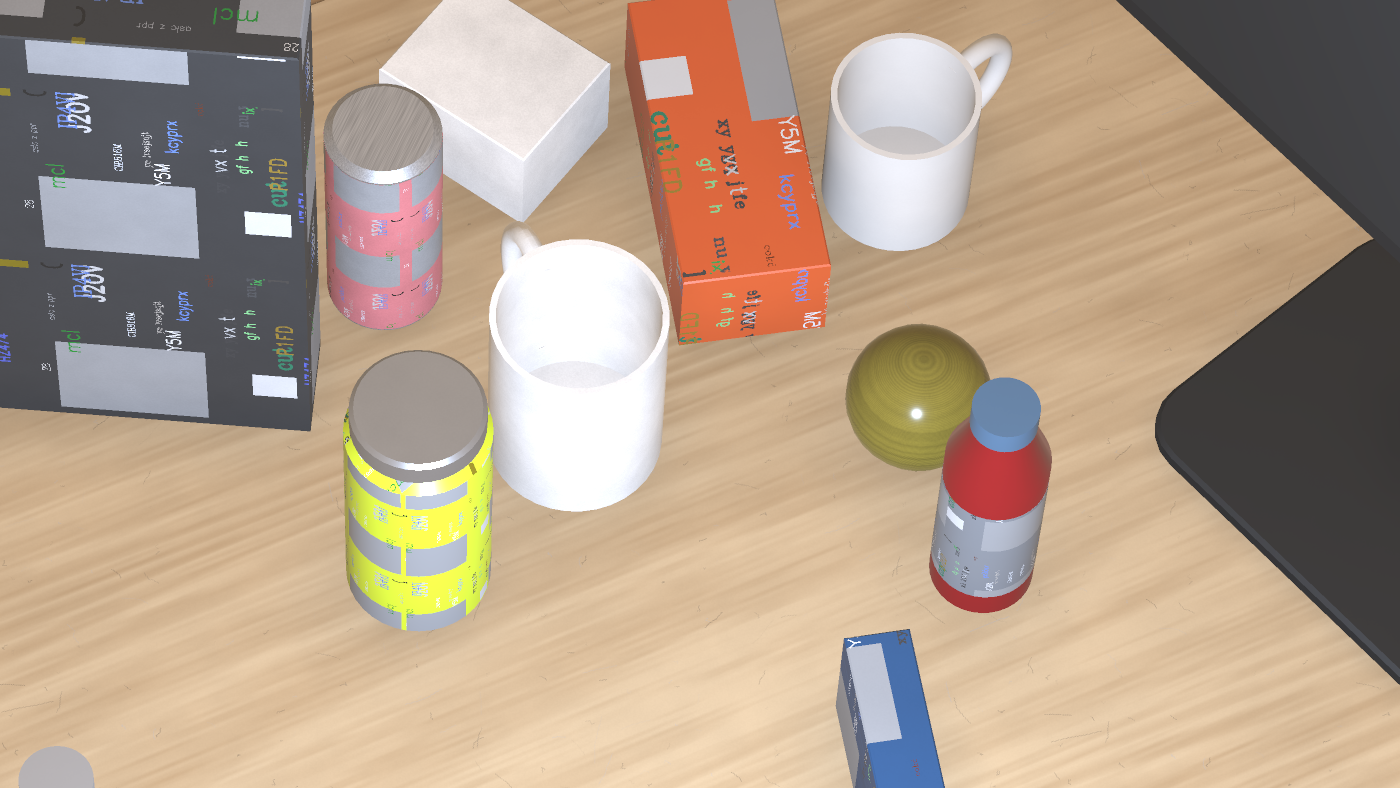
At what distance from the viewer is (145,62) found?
2.598 meters

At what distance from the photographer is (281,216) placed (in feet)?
8.844

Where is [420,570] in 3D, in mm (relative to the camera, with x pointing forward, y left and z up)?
(2750, 123, -77)

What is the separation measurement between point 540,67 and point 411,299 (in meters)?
0.126

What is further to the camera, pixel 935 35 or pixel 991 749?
pixel 935 35

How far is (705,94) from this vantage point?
2.889 meters

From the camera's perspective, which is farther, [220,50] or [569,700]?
[569,700]

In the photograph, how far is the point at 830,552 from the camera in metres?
2.834

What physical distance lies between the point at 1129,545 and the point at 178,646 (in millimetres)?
432

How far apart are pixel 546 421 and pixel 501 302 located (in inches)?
2.26

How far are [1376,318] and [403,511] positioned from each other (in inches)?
19.18

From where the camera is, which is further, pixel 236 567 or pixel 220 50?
pixel 236 567

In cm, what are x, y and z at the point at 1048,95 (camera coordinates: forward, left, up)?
(296.2, -16.5, 14.1)

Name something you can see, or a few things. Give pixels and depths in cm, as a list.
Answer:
- ball (912, 394): 280.4 cm

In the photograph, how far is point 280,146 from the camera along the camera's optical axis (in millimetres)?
2647

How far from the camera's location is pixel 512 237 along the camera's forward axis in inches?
110.72

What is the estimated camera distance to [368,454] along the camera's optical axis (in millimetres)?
2684

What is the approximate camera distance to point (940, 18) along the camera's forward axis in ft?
9.784
